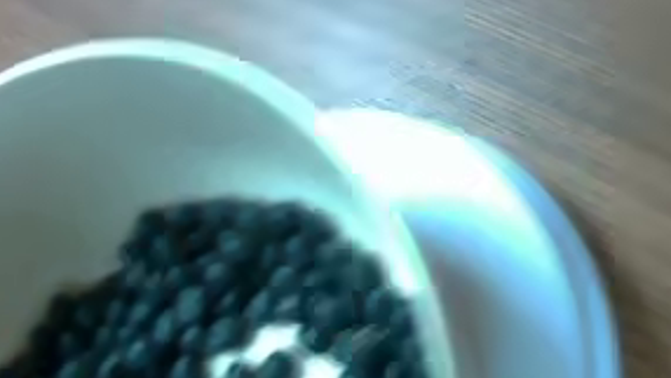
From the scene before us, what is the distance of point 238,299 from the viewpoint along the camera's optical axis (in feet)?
0.661

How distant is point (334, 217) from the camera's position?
194mm

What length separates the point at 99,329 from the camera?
215 mm

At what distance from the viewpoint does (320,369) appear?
0.624 feet

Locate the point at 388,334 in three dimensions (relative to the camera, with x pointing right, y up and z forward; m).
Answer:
(0.013, -0.034, 0.179)

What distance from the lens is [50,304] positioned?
22.1 centimetres

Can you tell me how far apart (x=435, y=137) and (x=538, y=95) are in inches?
1.79

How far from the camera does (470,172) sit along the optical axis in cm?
19.4

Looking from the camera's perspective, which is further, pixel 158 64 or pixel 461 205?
pixel 461 205

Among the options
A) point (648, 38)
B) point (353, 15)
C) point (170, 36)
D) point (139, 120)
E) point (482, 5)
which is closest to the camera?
point (139, 120)

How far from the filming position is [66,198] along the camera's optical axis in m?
0.209

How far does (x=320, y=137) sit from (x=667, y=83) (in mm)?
123

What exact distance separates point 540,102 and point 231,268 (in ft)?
0.341

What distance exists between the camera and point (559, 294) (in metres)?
0.177

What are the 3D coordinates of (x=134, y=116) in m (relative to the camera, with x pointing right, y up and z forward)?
(-0.046, 0.016, 0.189)

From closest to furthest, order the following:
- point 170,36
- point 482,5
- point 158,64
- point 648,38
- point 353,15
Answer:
point 158,64, point 648,38, point 482,5, point 353,15, point 170,36

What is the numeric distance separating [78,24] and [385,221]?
0.788 ft

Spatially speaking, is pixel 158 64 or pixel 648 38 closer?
pixel 158 64

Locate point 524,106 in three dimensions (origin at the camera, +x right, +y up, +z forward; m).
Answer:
(0.058, 0.025, 0.231)

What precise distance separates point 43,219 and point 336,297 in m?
0.080

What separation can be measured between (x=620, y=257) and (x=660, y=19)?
72 mm

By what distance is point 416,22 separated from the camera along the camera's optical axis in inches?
10.08
